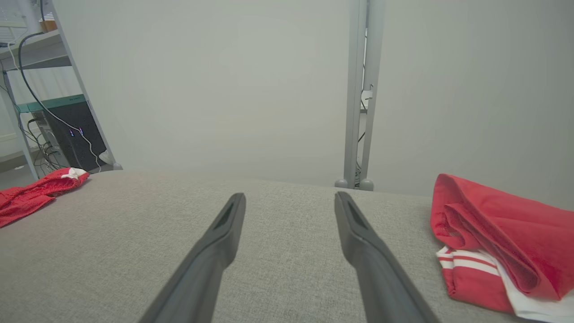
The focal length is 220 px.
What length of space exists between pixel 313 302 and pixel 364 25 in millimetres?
566

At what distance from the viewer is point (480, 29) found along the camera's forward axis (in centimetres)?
42.8

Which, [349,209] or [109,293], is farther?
[109,293]

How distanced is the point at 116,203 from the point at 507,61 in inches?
31.39

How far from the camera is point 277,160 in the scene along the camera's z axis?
0.706 meters

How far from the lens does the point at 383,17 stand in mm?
475

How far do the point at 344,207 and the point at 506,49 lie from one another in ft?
2.008

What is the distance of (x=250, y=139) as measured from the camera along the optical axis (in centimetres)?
70.2

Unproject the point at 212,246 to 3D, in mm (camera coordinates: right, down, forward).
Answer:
(-25, 23, 74)

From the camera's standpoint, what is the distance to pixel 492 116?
1.598 feet

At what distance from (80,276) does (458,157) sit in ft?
2.434

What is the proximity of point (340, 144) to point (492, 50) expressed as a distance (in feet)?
1.227

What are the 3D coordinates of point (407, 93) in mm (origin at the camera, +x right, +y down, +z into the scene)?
(292, -204, 526)

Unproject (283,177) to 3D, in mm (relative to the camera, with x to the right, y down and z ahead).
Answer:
(-8, -4, 726)

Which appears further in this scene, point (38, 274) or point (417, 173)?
point (417, 173)

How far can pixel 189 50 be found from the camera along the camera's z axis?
63.3 cm

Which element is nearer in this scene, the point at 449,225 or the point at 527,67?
the point at 449,225

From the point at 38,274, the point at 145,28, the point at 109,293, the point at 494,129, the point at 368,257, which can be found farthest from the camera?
the point at 145,28

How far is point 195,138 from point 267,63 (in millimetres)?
359

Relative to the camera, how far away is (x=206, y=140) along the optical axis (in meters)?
0.756

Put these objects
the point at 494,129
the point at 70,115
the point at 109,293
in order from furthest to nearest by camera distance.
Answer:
the point at 70,115, the point at 494,129, the point at 109,293

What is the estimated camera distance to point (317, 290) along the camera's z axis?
18.8 centimetres

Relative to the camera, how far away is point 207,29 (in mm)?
593
